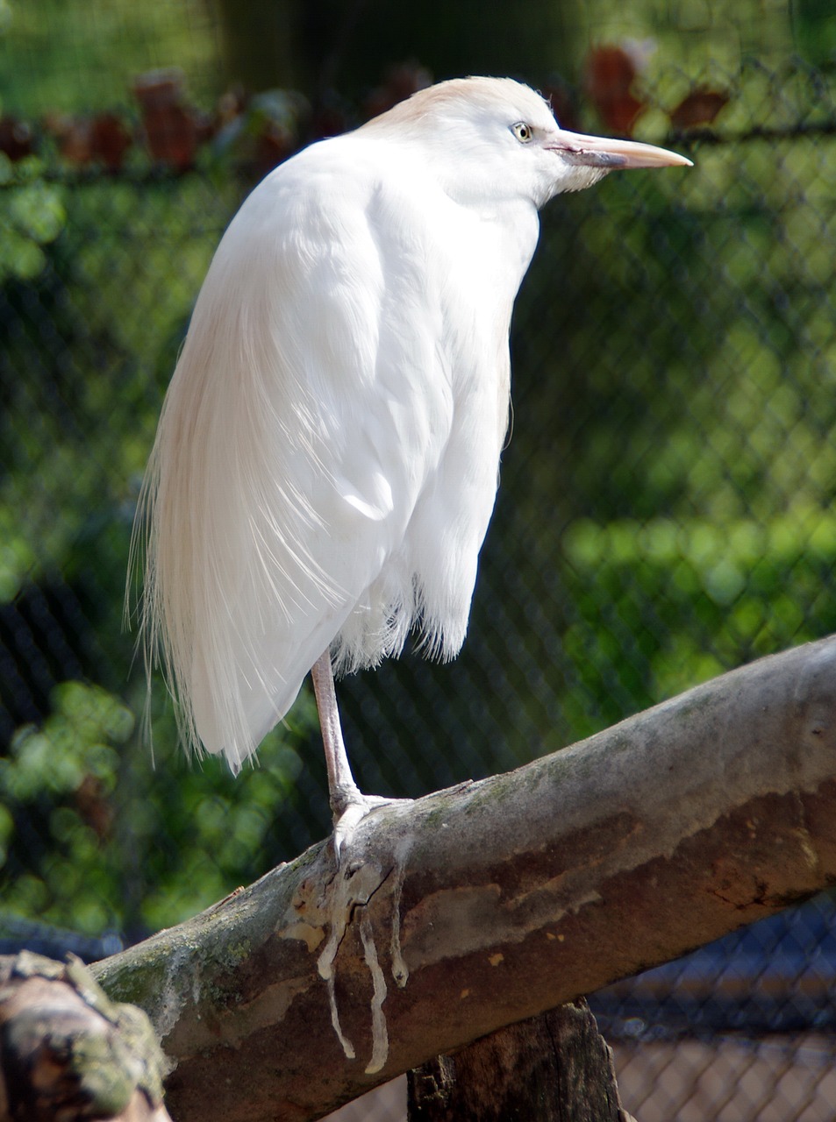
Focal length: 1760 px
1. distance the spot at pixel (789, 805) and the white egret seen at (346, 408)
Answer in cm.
27.5
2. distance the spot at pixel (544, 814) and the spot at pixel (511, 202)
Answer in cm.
31.5
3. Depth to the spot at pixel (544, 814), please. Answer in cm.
52.0
